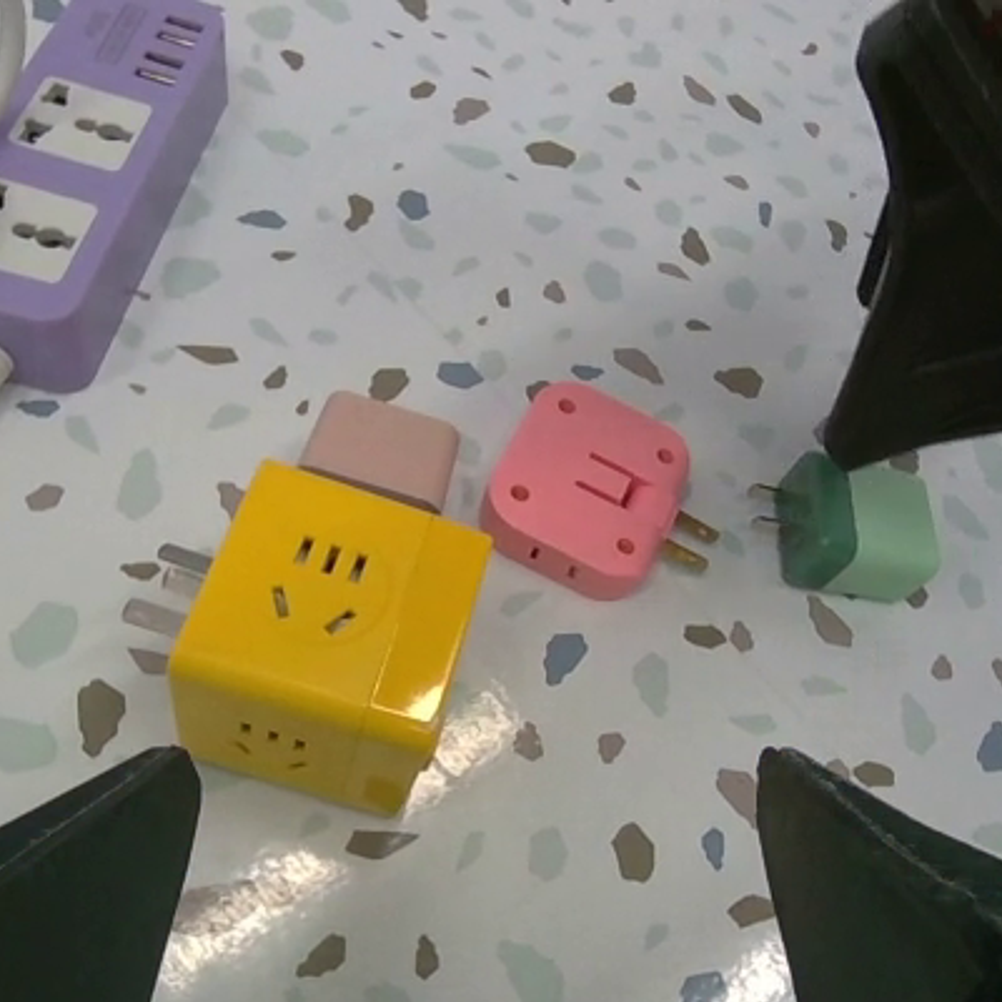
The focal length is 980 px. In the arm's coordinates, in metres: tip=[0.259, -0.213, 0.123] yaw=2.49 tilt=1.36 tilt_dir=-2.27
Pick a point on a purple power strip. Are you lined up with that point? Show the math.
Purple power strip: pixel (156, 56)
Going straight down, the gripper lands at: (394, 923)
Offset right in the image ≈ -0.101 m
Offset up in the image ≈ 0.269 m
Image right, in the arm's axes = (cos(yaw), sin(yaw)) = (cos(2.49), sin(2.49)) = (-0.795, 0.606)
Image up, in the arm's axes = (-sin(yaw), cos(yaw)) = (-0.606, -0.795)
Move = offset right × image right + offset up × image up = -0.101 × (-0.795, 0.606) + 0.269 × (-0.606, -0.795) = (-0.083, -0.275) m
Goal = tip + move = (0.259, -0.213) + (-0.083, -0.275) = (0.176, -0.488) m
Distance to move = √((-0.083)² + (-0.275)²) = 0.287 m
Lined up (within 0.02 m)? 0.287 ≥ 0.02, so no
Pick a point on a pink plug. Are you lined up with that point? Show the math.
Pink plug: pixel (592, 477)
Going straight down, the gripper lands at: (394, 923)
Offset right in the image ≈ 0.051 m
Offset up in the image ≈ 0.134 m
Image right, in the arm's axes = (cos(yaw), sin(yaw)) = (cos(2.49), sin(2.49)) = (-0.795, 0.606)
Image up, in the arm's axes = (-sin(yaw), cos(yaw)) = (-0.606, -0.795)
Move = offset right × image right + offset up × image up = 0.051 × (-0.795, 0.606) + 0.134 × (-0.606, -0.795) = (-0.122, -0.076) m
Goal = tip + move = (0.259, -0.213) + (-0.122, -0.076) = (0.137, -0.289) m
Distance to move = √((-0.122)² + (-0.076)²) = 0.144 m
Lined up (within 0.02 m)? 0.144 ≥ 0.02, so no
